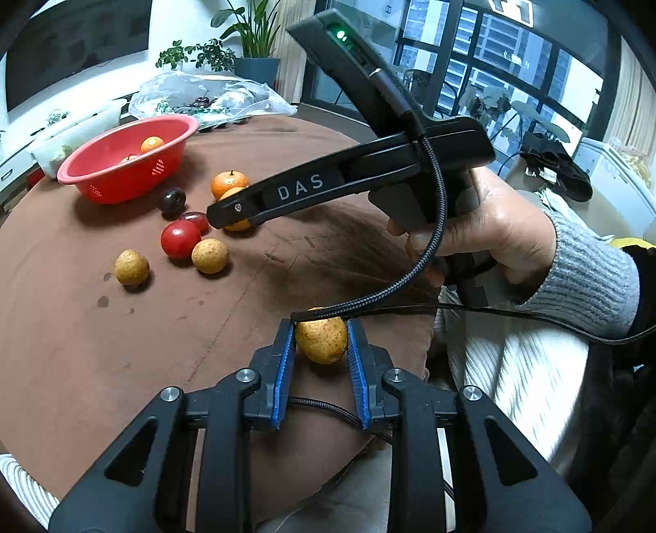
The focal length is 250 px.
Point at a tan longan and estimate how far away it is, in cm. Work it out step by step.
Pixel: (321, 340)
Opposite edges: (318, 319), (325, 365)
Size in pixels = √((325 - 318)² + (365 - 319)²) = 47 px
True size ≈ 2.2 cm
Distance = focal length × true size / size in pixels = 250 × 2.2 / 47 = 11.7 cm
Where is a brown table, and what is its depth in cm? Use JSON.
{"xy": [123, 328], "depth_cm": 13.2}
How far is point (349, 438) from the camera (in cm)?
11.4
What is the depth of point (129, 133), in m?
0.264
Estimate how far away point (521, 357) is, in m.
0.155
